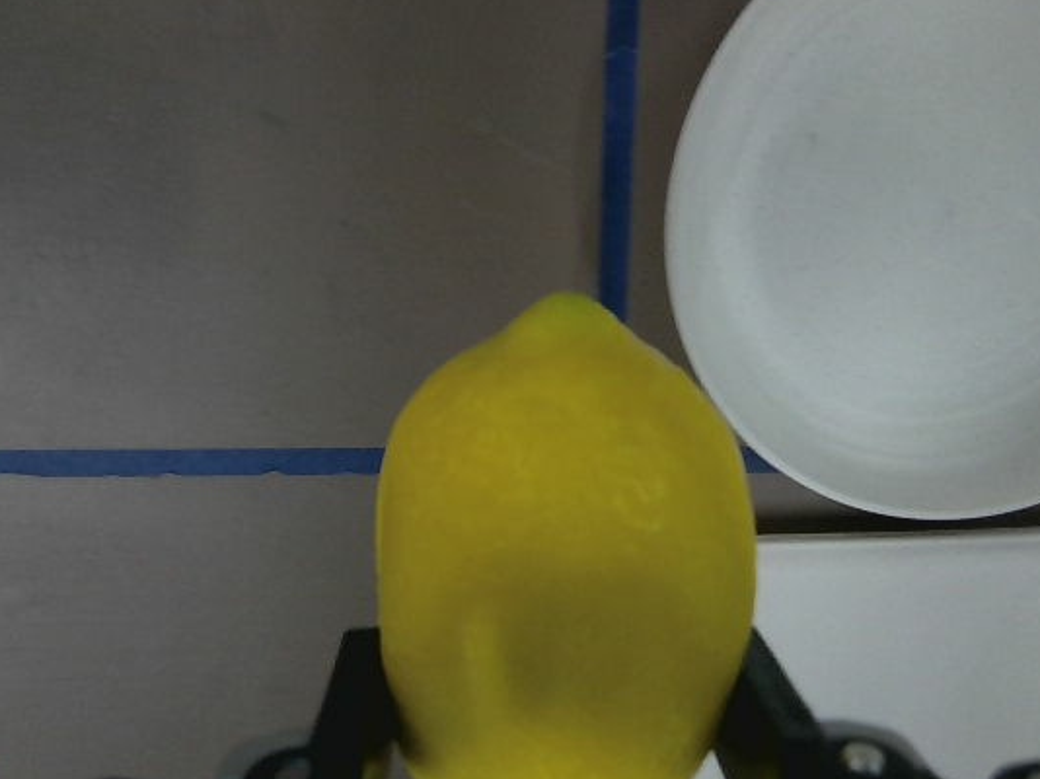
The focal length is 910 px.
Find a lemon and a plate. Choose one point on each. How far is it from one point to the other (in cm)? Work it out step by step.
Lemon: pixel (565, 522), depth ~ 13.1 cm
Plate: pixel (887, 187), depth ~ 29.1 cm
Gap across the image ~ 14.1 cm
Depth gap = 29.1 - 13.1 = 16.0 cm
Total distance = sqrt(gap across the image**2 + depth gap**2) = sqrt(14.1**2 + 16.0**2) = 21.3 cm
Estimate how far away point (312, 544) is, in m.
0.321
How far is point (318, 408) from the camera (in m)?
0.307
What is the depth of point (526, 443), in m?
0.134
